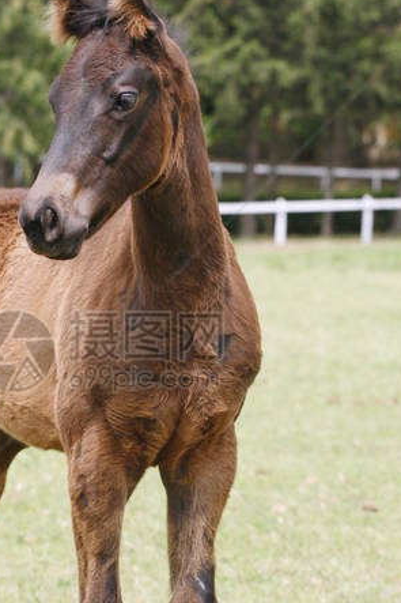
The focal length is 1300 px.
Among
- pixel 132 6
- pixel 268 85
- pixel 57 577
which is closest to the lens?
pixel 132 6

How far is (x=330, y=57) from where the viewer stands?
34.6 metres

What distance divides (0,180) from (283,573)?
28.8 metres

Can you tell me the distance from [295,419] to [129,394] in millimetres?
7846

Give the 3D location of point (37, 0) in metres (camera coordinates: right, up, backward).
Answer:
(-3.93, 7.23, -31.47)

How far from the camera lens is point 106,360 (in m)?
3.85

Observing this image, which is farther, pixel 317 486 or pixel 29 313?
pixel 317 486

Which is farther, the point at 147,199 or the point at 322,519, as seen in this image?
the point at 322,519

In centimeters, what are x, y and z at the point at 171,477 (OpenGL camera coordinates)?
(-9, -55, -409)

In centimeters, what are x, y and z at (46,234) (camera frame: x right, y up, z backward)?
(-39, 17, -332)

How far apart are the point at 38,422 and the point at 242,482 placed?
16.9 feet

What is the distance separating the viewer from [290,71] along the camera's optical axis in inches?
1325

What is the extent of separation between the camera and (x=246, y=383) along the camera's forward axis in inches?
159

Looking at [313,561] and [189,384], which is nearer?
[189,384]

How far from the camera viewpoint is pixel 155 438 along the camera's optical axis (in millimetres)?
3856

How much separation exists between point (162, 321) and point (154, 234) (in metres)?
0.26

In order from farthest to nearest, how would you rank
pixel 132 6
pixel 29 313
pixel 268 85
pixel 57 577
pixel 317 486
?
pixel 268 85, pixel 317 486, pixel 57 577, pixel 29 313, pixel 132 6

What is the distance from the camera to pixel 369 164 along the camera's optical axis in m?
46.8

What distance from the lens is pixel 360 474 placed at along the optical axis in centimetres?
959

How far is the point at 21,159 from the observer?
32442 millimetres

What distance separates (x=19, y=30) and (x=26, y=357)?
1180 inches

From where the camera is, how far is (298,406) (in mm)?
12180

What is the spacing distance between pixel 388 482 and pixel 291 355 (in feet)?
18.7
